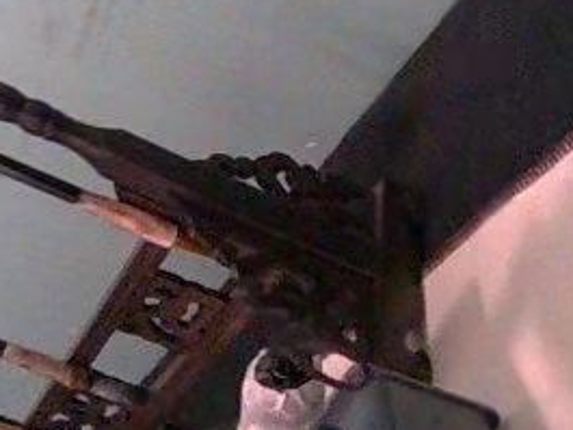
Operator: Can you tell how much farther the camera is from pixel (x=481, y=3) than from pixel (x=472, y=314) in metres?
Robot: 0.098 metres
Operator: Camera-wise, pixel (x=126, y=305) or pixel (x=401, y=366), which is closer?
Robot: pixel (x=401, y=366)
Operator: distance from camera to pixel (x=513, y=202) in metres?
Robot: 0.305 metres
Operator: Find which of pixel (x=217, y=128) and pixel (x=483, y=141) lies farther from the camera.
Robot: pixel (x=217, y=128)
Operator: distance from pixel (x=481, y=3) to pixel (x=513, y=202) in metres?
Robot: 0.136 metres
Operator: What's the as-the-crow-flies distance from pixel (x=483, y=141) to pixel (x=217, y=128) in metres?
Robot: 0.207 metres
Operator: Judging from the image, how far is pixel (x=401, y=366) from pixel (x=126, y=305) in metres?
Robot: 0.128 metres
